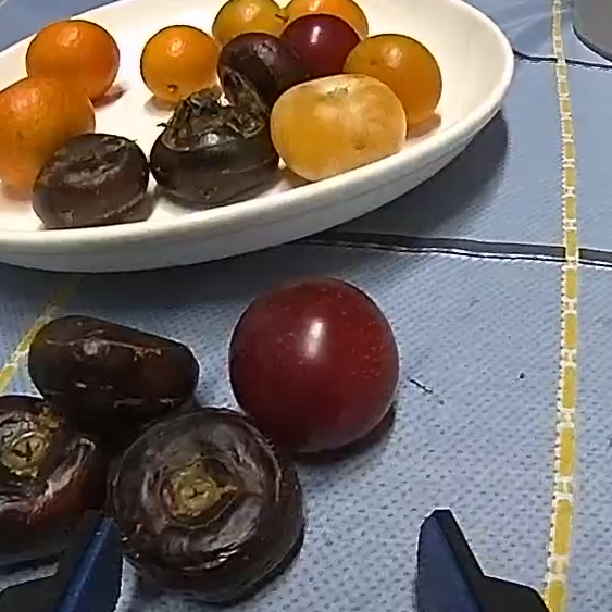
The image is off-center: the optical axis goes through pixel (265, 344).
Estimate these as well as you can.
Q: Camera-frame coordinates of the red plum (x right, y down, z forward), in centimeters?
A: (0.8, 0.2, 14.0)
